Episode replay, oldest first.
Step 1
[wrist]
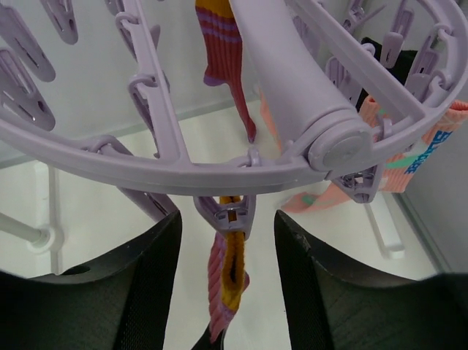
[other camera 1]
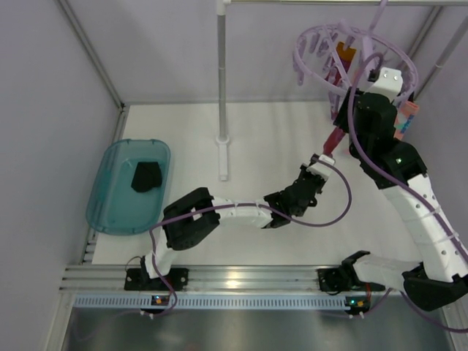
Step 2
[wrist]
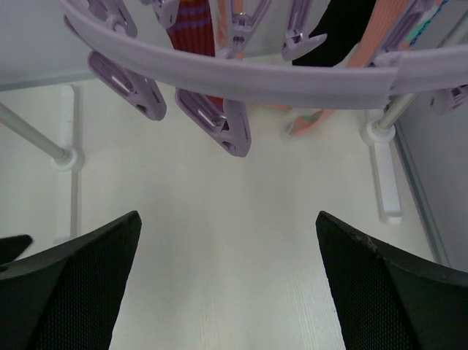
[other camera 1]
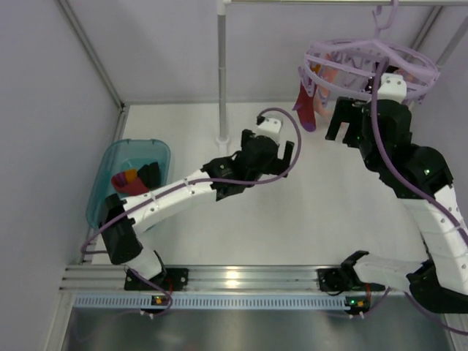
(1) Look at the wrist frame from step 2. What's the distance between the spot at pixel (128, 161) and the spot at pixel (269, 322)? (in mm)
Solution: approx. 415 millimetres
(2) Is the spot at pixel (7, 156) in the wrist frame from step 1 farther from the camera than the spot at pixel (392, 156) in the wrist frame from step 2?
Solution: yep
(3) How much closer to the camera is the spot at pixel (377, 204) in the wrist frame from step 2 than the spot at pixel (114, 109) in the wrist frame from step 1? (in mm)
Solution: 88 millimetres
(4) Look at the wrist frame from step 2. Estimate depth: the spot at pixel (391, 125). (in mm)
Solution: approx. 543 millimetres
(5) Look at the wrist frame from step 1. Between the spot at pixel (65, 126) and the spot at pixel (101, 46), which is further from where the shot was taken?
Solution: the spot at pixel (65, 126)
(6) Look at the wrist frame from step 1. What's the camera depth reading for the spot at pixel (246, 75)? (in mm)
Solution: approx. 651 millimetres
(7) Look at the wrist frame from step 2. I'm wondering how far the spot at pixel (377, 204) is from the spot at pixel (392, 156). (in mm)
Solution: approx. 105 millimetres
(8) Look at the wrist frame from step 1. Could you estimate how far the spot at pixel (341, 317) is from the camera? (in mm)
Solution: approx. 60 millimetres
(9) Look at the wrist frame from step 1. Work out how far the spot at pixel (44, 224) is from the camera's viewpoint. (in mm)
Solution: approx. 560 millimetres
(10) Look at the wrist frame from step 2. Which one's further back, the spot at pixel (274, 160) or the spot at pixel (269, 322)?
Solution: the spot at pixel (274, 160)
